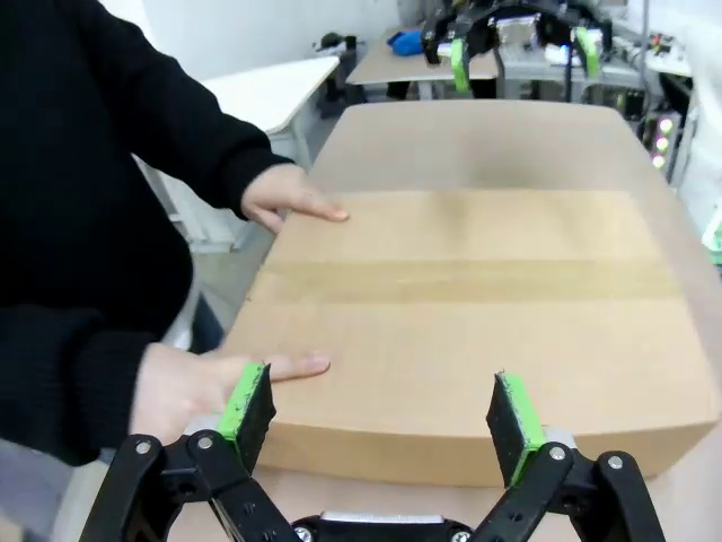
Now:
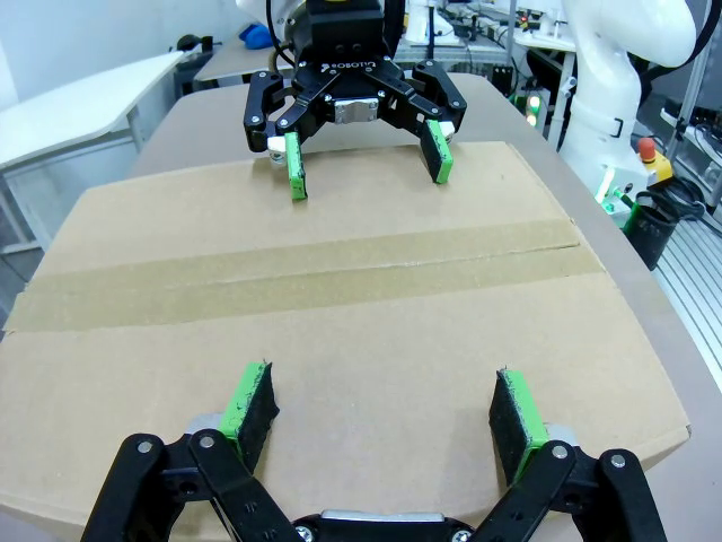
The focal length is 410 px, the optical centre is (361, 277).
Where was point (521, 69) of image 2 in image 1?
[653, 91]
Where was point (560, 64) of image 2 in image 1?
[689, 90]
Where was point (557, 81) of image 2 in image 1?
[686, 107]
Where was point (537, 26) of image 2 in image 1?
[668, 49]
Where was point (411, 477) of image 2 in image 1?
[544, 409]
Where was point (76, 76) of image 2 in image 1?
[224, 67]
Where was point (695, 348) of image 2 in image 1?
out of view
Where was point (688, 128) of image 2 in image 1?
out of view
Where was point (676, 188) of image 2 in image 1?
out of view
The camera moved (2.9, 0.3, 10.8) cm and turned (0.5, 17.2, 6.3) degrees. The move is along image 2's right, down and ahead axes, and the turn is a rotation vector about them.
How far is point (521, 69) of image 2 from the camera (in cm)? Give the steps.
In image 1: (653, 91)
Lens distortion: too large to triangulate
Depth by eye ≈ 184.5 cm
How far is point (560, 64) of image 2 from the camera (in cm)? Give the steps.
In image 1: (689, 90)
Lens distortion: too large to triangulate
Depth by eye ≈ 154.2 cm
